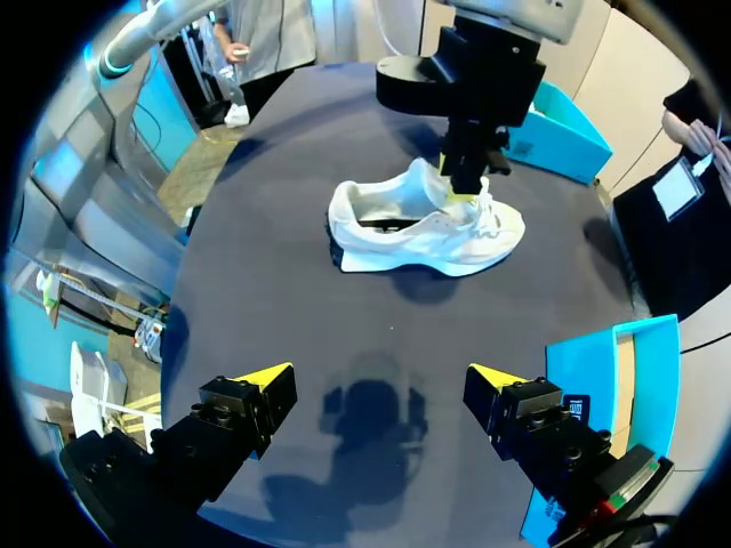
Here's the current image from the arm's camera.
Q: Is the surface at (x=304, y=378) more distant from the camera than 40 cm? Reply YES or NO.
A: NO
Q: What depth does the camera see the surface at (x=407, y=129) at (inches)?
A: The distance from the camera to the surface at (x=407, y=129) is 18.2 in.
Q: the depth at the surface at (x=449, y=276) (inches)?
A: Along the camera's viewing axis, the surface at (x=449, y=276) is 13.4 in out.
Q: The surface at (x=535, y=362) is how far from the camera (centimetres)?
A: The z-distance from the camera to the surface at (x=535, y=362) is 29.4 cm.
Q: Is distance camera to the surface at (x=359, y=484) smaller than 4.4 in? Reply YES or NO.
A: NO
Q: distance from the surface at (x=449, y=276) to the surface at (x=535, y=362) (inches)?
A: The surface at (x=449, y=276) and the surface at (x=535, y=362) sit about 7.5 in from each other.
